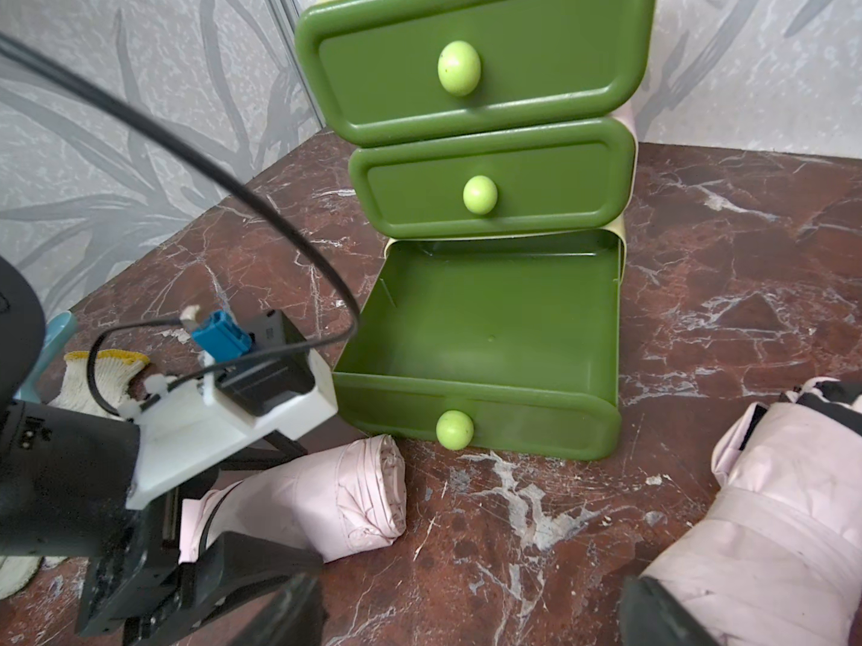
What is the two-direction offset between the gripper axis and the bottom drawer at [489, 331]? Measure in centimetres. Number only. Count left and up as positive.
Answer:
-1.4, -4.5
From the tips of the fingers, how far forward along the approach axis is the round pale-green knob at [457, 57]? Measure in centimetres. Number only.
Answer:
20.0
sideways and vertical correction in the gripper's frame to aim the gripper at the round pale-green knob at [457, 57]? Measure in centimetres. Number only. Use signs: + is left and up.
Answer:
0.9, 12.6
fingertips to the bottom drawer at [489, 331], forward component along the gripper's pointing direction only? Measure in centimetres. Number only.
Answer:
25.6
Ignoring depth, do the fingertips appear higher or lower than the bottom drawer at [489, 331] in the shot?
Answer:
lower
